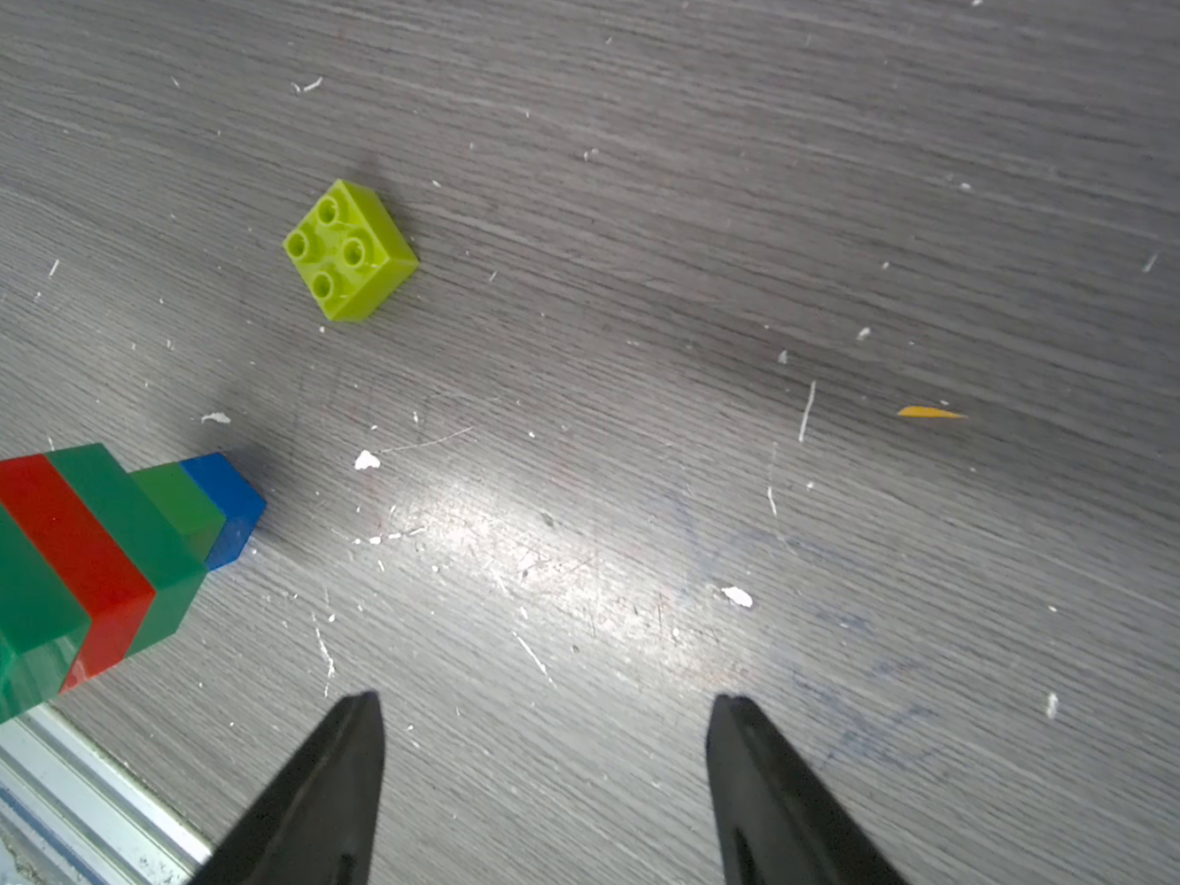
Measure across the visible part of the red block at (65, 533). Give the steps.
Real span ≈ 6.7 cm
Edges: (35, 456), (117, 662)
Apparent span = √((117 - 35)² + (662 - 456)²) = 222 px
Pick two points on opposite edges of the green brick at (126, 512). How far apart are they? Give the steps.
Real span ≈ 6.6 cm
Edges: (98, 444), (174, 630)
Apparent span = √((174 - 98)² + (630 - 444)²) = 201 px
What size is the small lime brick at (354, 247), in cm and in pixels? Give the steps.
Real span ≈ 3.5 cm
Edges: (304, 279), (393, 223)
Apparent span = √((393 - 304)² + (279 - 223)²) = 105 px
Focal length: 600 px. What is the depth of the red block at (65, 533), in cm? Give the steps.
Distance from the camera = focal length · real span / apparent span = 600 · 6.7 / 222 = 18.1 cm
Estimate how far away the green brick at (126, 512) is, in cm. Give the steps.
Distance from the camera = focal length · real span / apparent span = 600 · 6.6 / 201 = 19.7 cm
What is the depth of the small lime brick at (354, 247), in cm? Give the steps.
Distance from the camera = focal length · real span / apparent span = 600 · 3.5 / 105 = 20.0 cm
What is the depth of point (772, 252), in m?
0.17
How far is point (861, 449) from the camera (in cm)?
16.8
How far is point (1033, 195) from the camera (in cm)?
14.9
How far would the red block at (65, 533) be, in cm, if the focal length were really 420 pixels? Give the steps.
Distance from the camera = focal length · real span / apparent span = 420 · 6.7 / 222 = 12.7 cm
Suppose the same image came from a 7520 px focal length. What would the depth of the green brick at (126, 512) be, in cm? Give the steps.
Distance from the camera = focal length · real span / apparent span = 7520 · 6.6 / 201 = 246.9 cm
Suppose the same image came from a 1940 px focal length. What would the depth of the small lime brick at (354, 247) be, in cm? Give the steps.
Distance from the camera = focal length · real span / apparent span = 1940 · 3.5 / 105 = 64.7 cm
